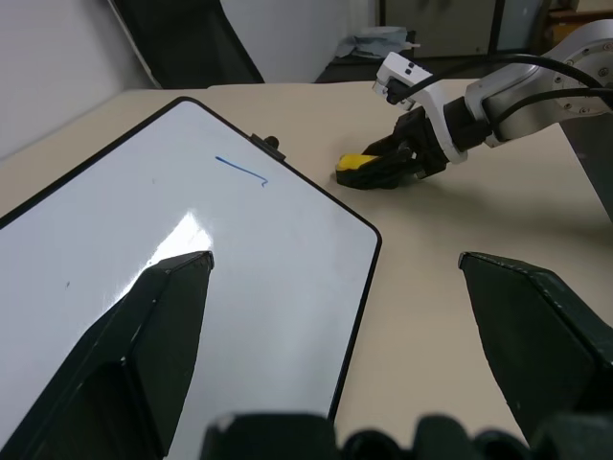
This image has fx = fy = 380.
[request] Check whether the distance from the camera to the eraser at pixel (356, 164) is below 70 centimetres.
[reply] Yes
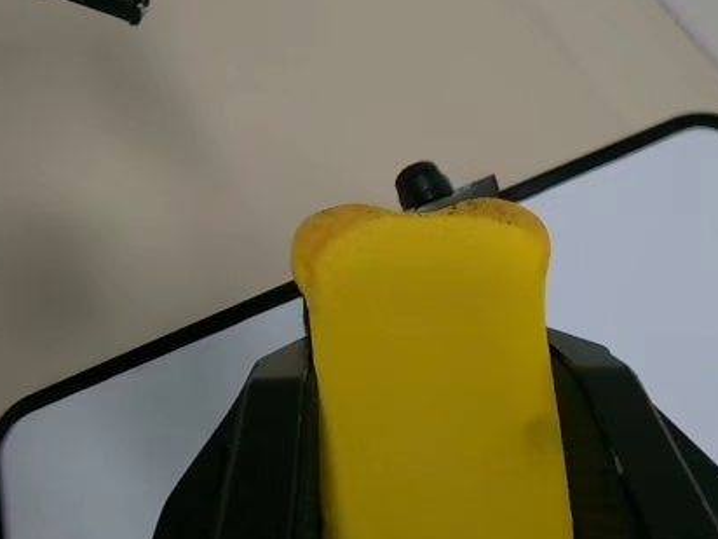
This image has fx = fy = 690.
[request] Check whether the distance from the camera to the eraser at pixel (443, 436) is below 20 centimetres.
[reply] Yes
